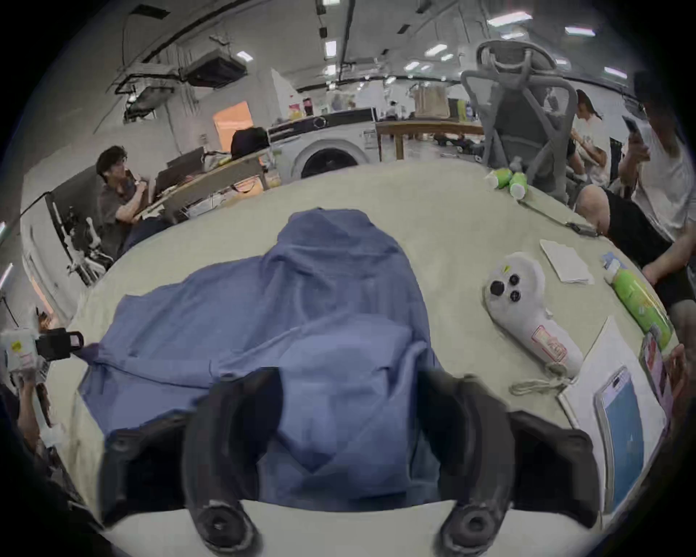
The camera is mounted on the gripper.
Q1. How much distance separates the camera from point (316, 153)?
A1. Approximately 101.5 centimetres

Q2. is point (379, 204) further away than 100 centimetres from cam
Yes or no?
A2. No

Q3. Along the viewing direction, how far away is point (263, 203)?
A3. Approximately 63.2 centimetres

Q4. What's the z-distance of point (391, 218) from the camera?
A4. Approximately 35.7 centimetres

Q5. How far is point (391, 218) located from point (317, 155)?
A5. Approximately 92.5 centimetres

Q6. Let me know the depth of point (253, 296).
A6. Approximately 23.4 centimetres

